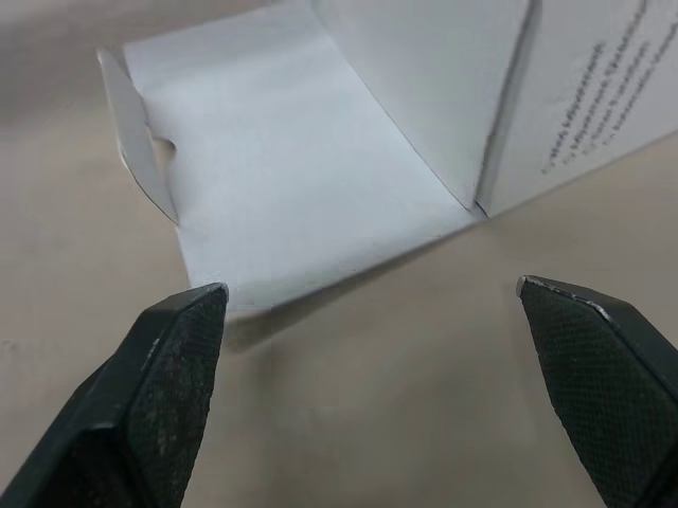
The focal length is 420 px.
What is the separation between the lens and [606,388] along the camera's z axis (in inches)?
2.68

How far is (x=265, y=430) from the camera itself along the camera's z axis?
99mm

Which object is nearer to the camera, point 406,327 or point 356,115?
point 406,327

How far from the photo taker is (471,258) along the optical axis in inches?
4.58

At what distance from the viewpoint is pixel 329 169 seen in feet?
0.450

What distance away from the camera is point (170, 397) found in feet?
0.214

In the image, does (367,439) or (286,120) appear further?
(286,120)

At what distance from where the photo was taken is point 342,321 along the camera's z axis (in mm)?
112

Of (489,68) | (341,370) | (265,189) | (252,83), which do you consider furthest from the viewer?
(252,83)

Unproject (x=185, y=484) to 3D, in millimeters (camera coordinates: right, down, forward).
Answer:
(-27, 40, 72)

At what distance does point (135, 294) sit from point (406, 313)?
79 mm

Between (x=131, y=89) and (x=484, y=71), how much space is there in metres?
0.133

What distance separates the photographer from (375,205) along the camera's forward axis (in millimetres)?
127

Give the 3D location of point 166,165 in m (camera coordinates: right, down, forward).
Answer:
(-0.061, -0.032, 0.146)

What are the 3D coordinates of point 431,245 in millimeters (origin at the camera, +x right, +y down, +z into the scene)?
(26, -3, 119)

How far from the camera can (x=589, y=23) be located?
7.6 centimetres

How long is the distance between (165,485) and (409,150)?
0.374ft

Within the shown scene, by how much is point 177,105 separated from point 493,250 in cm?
13.1

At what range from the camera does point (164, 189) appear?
0.447 ft

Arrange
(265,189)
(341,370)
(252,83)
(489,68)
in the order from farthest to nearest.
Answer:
(252,83), (265,189), (341,370), (489,68)

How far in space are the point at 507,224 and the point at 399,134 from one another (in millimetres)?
48

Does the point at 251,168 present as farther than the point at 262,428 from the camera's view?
Yes

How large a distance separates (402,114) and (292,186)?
4.3 cm
